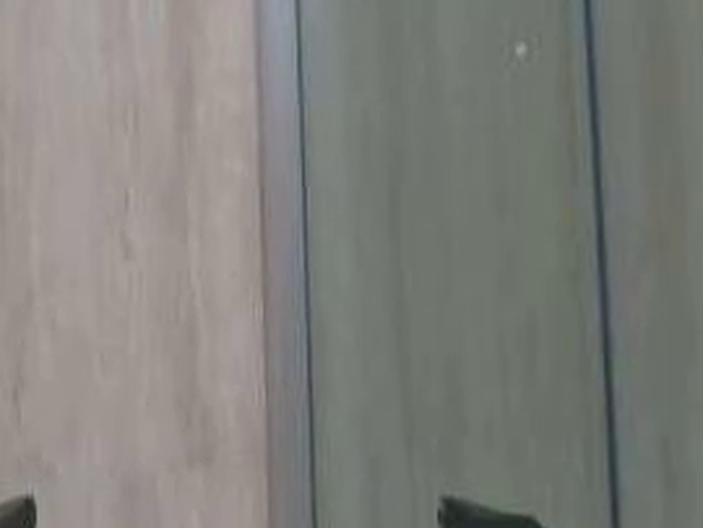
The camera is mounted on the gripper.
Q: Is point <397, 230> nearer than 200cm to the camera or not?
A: Yes.
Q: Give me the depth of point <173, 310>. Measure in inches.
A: 29.9in.
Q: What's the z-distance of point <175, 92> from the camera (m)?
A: 0.773m.
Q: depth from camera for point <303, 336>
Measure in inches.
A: 31.0in.
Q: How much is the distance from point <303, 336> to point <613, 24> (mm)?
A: 356mm.
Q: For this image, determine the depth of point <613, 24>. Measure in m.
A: 0.536m.
